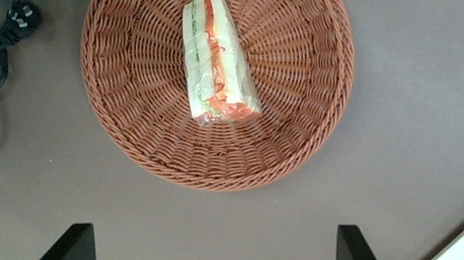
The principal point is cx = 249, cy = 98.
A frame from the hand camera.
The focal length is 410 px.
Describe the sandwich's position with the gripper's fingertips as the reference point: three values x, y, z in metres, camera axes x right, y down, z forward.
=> (-0.019, -0.088, 0.229)
